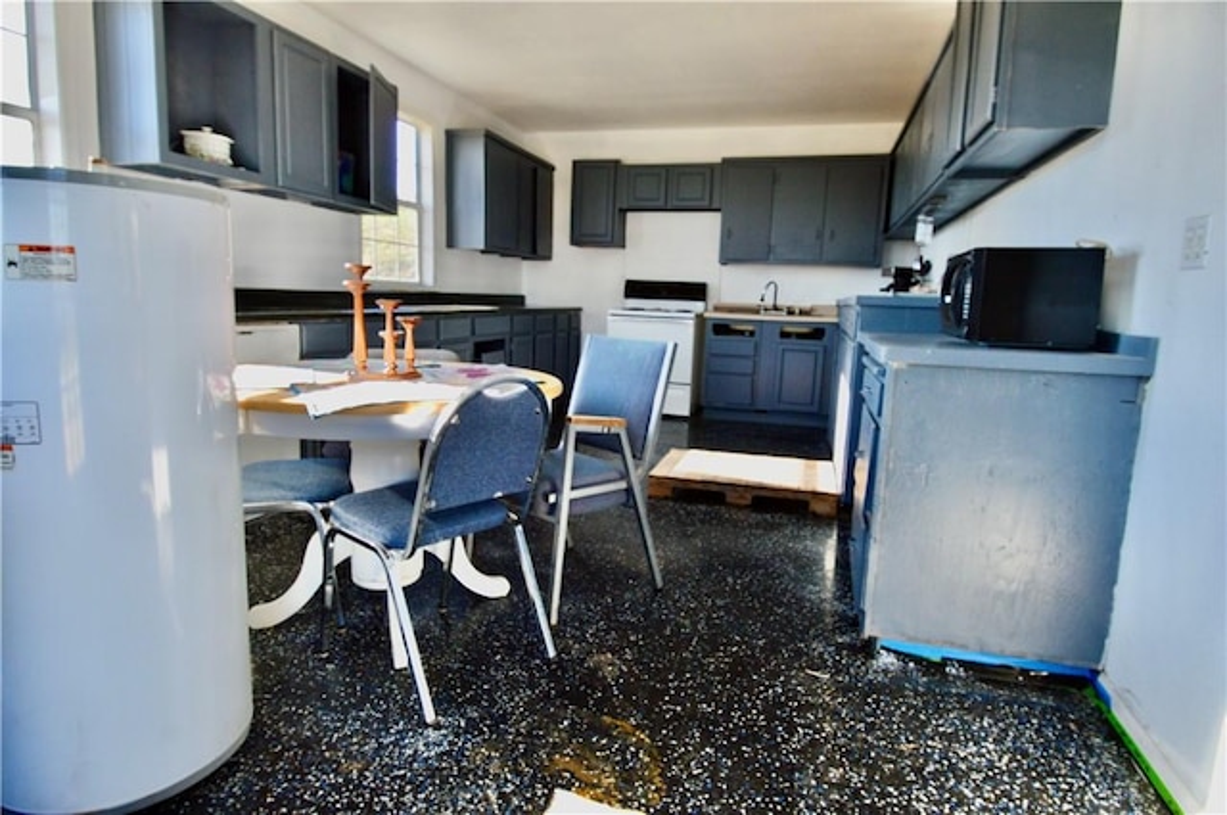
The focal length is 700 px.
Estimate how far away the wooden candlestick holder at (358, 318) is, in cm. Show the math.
Endpoints: (357, 262), (355, 375)
Physical size: about 35.5 cm
Size in pixels = sqrt((357 - 355)^2 + (375 - 262)^2) = 113 px
Distance from the camera = focal length * physical size / size in pixels = 700 * 35.5 / 113 = 219.9 cm
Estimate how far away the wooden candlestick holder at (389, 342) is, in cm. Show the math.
Endpoints: (388, 298), (388, 376)
Physical size: about 23.6 cm
Size in pixels = 376 - 298 = 78 px
Distance from the camera = focal length * physical size / size in pixels = 700 * 23.6 / 78 = 211.8 cm
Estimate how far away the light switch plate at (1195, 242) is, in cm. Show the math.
Endpoints: (1198, 215), (1193, 270)
Physical size: about 11.9 cm
Size in pixels = sqrt((1198 - 1193)^2 + (270 - 215)^2) = 55 px
Distance from the camera = focal length * physical size / size in pixels = 700 * 11.9 / 55 = 151.5 cm
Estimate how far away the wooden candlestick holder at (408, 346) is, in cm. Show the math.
Endpoints: (408, 316), (410, 377)
Physical size: about 19.5 cm
Size in pixels = sqrt((410 - 408)^2 + (377 - 316)^2) = 61 px
Distance from the camera = focal length * physical size / size in pixels = 700 * 19.5 / 61 = 223.8 cm
